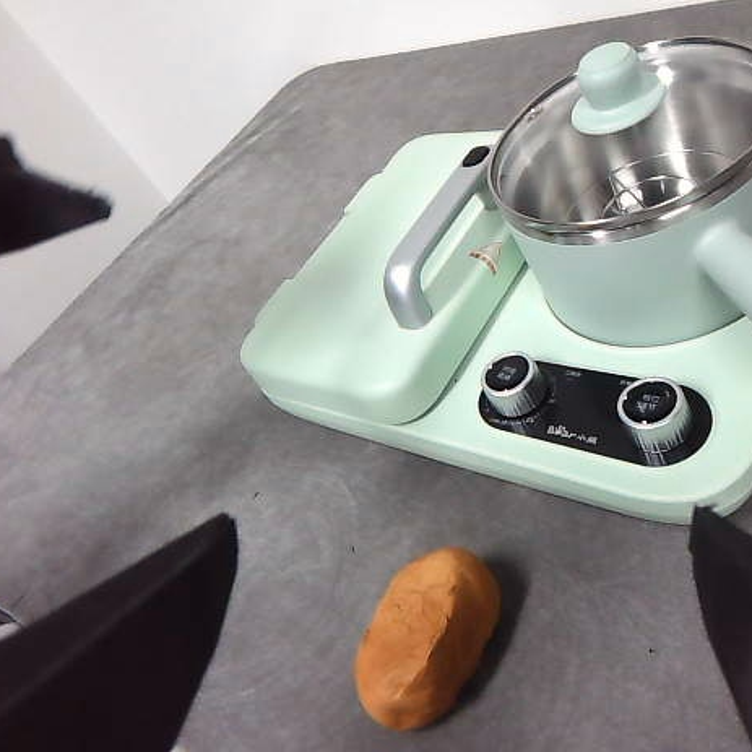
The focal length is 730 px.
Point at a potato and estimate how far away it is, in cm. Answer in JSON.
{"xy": [437, 613], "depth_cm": 36.8}
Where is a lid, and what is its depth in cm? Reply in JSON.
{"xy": [665, 125], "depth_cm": 40.3}
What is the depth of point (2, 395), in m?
0.811
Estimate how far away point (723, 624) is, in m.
0.109
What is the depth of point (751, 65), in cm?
38.0
